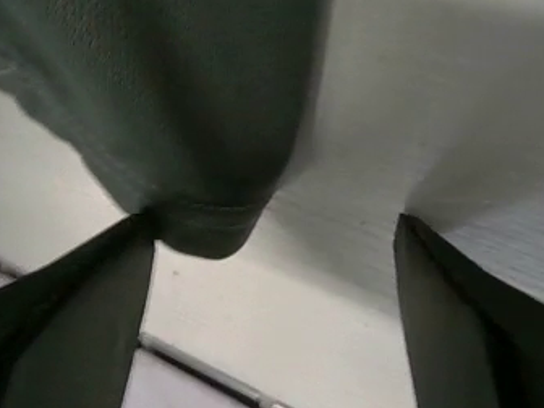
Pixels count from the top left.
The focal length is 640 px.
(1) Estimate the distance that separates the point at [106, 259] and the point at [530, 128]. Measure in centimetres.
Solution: 7.8 centimetres.
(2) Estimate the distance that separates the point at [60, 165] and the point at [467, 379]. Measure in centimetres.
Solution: 17.3 centimetres.
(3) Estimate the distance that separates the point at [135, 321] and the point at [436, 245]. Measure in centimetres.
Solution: 6.3 centimetres.
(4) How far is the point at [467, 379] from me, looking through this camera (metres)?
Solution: 0.085 metres.
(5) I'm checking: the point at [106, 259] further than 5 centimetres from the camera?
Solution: Yes.
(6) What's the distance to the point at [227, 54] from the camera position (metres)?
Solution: 0.112 metres.
